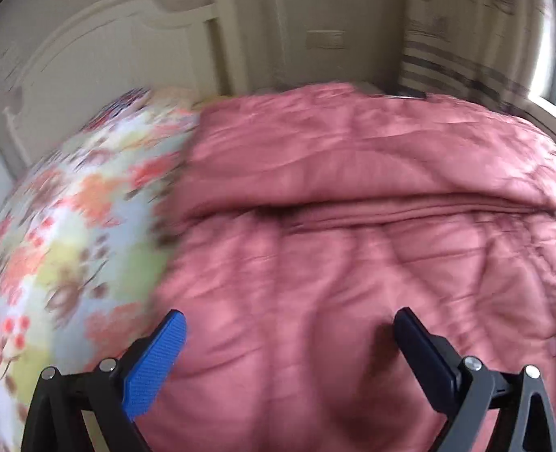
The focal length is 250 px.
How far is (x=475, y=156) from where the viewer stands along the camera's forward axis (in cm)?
14.1

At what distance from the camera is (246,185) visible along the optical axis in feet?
0.506

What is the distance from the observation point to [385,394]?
8.4 cm

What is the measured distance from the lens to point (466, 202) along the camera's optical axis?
140 mm

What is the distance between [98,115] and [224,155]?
963 mm

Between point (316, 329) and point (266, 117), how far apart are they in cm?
18.0

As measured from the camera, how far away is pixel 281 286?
5.00 inches

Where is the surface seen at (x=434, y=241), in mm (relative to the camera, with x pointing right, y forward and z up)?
(98, 135, -9)

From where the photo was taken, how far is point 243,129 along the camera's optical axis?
0.642 ft

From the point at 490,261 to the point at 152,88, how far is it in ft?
4.058

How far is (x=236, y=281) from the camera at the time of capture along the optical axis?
130mm

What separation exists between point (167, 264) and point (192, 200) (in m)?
0.057

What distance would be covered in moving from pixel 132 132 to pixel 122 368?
0.399 metres

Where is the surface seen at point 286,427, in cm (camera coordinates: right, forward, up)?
(0.2, 8.0, -8.5)

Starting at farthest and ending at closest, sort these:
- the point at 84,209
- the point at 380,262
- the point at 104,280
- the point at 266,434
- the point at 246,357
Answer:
the point at 84,209 → the point at 104,280 → the point at 380,262 → the point at 246,357 → the point at 266,434

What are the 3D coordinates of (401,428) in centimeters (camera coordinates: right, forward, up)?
(5.3, 7.1, -8.6)

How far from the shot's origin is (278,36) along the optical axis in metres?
0.826

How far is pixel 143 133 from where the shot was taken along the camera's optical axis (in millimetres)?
354

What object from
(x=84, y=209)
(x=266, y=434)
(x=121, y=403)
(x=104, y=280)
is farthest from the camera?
(x=84, y=209)

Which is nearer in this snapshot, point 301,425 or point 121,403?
point 121,403

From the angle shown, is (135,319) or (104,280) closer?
(135,319)

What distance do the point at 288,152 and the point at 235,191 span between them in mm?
44

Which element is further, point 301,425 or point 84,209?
point 84,209
